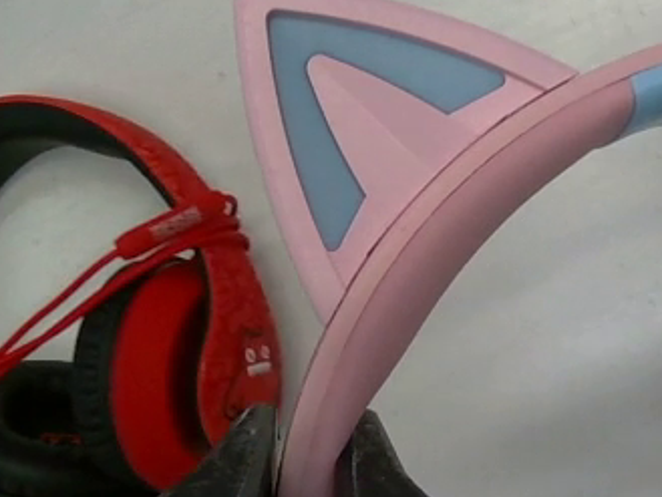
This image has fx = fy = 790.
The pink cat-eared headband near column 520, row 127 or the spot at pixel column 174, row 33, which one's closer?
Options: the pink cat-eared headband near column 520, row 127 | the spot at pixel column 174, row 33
the pink cat-eared headband near column 520, row 127
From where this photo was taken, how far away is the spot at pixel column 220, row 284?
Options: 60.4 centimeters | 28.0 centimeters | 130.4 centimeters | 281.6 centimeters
28.0 centimeters
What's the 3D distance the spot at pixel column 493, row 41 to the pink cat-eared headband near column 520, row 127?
1.4 centimeters
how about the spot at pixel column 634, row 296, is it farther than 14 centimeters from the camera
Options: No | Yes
Yes
